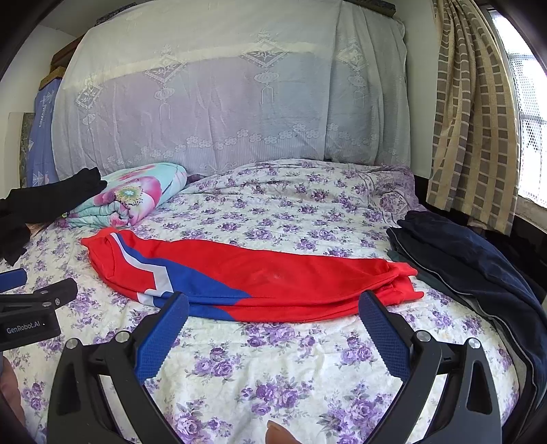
* **depth at the point at 400,272:** 30.6 cm.
* **the point at 249,158 distance from lens:** 81.7 cm.
* **the point at 233,388 distance from viewpoint:** 16.2 cm.
* **further back: the point at 272,134 or the point at 443,270:** The point at 272,134.
